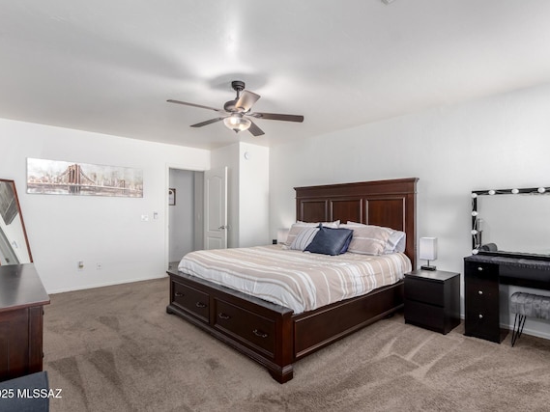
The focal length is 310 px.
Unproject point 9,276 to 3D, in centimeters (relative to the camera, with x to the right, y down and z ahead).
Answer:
(-186, 50, 229)

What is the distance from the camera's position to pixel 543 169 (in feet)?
9.91

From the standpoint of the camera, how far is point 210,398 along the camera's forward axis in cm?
213

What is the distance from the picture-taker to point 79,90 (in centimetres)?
335

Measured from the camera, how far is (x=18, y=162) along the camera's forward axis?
15.1 feet

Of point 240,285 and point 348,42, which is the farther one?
point 240,285

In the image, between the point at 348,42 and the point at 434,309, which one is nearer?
the point at 348,42

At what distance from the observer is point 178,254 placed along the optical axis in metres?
7.52

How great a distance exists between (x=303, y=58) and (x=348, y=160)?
94.6 inches

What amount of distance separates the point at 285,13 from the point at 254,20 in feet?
0.72

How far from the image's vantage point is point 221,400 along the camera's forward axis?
6.89 feet

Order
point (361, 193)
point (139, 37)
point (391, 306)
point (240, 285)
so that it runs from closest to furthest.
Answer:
point (139, 37), point (240, 285), point (391, 306), point (361, 193)

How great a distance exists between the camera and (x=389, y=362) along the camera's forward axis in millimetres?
2557

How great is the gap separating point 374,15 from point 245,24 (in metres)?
0.86

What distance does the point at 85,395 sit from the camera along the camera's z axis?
7.22 ft

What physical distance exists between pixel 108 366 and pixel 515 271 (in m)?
3.84

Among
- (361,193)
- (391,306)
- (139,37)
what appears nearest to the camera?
(139,37)

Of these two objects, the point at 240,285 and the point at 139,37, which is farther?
the point at 240,285

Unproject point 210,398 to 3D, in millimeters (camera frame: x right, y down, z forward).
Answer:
(-429, 1294, 2126)

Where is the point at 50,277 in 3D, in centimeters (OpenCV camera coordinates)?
(-330, 106, 480)

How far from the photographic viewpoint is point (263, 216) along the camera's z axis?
20.0 feet

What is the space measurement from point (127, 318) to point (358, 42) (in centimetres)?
367

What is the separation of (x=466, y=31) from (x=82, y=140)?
524 centimetres
